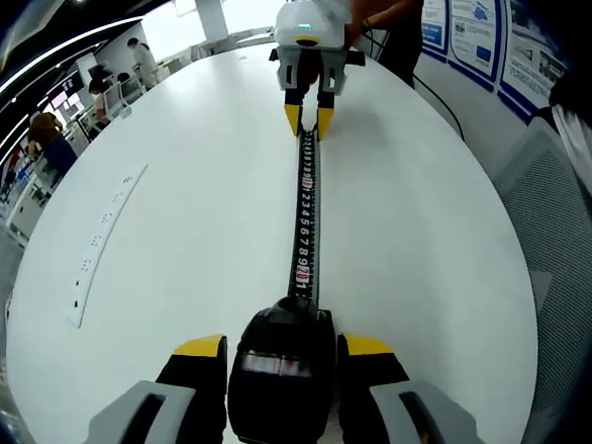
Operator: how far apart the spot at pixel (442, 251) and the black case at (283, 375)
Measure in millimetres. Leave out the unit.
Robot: 188
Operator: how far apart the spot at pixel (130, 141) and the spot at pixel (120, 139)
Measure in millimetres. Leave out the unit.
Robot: 114
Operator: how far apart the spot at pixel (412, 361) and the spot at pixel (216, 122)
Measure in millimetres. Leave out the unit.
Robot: 463
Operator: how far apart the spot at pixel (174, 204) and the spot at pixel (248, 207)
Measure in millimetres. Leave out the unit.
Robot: 109
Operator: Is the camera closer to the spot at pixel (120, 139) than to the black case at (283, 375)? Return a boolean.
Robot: False
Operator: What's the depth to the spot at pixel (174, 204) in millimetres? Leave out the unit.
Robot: 247
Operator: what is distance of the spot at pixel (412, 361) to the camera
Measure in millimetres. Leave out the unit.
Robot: 124
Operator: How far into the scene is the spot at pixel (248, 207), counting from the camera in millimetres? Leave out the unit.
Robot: 228
